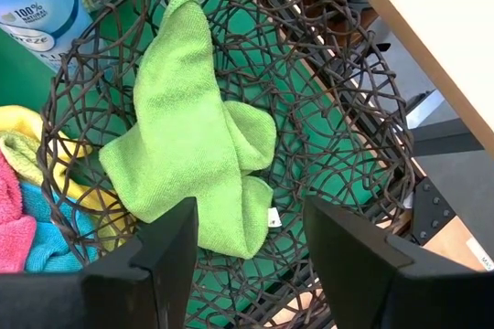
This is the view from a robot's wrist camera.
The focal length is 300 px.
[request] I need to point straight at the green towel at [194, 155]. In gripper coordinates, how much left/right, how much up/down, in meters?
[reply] 0.034 m to the left, then 0.028 m down
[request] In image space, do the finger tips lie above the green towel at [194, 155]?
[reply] No
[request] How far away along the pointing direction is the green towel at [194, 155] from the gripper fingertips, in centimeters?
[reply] Approx. 14.8 cm
